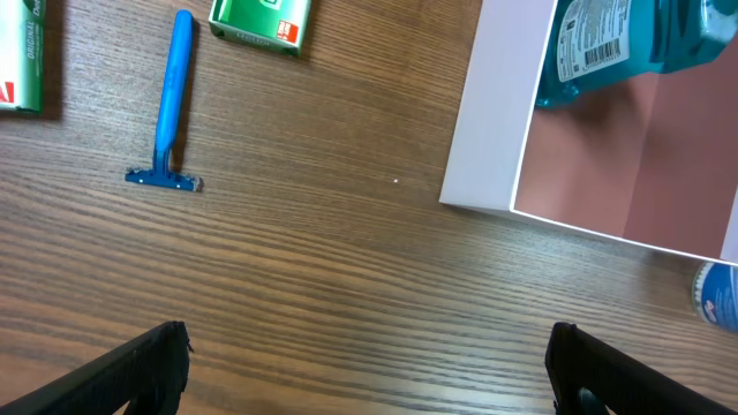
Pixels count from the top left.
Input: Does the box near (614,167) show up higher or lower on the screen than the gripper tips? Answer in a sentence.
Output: In the picture, the box near (614,167) appears higher than the gripper tips.
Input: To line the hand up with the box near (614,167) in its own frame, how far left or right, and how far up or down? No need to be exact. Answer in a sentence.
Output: Go 22cm right and 4cm down.
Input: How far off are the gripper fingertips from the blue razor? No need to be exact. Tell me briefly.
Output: About 20cm from the blue razor.
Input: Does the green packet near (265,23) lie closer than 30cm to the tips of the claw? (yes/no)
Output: Yes.
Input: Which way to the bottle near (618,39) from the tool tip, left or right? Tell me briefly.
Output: From what I can see, right.
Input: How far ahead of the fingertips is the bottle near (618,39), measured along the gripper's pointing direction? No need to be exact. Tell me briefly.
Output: 17cm or so.
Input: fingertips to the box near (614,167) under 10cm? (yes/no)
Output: No.
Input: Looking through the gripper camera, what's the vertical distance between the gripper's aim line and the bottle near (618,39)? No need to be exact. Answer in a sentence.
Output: I'd say 7cm up.
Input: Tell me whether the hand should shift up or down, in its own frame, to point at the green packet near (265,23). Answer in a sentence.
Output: You'd move up.
